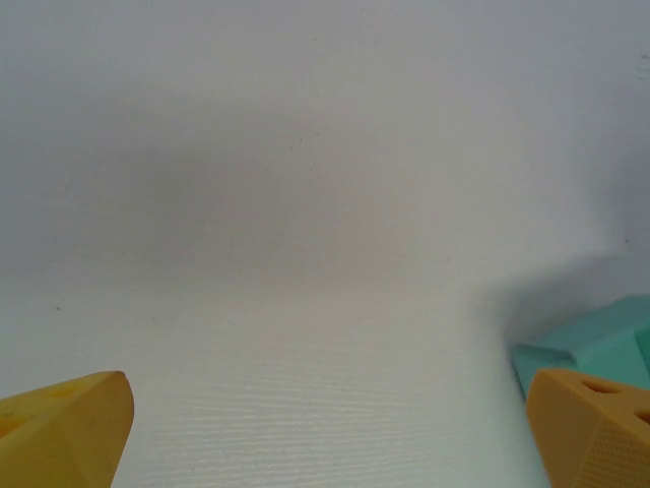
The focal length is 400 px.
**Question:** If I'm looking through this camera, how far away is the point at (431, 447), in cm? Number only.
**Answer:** 21.5

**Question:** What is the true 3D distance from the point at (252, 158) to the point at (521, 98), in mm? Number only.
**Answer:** 218

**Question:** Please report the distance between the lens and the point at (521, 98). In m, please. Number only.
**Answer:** 0.302

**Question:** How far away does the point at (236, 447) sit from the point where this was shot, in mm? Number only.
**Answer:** 185

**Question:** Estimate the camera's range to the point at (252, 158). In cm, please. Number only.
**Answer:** 21.9

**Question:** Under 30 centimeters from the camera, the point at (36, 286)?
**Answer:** Yes

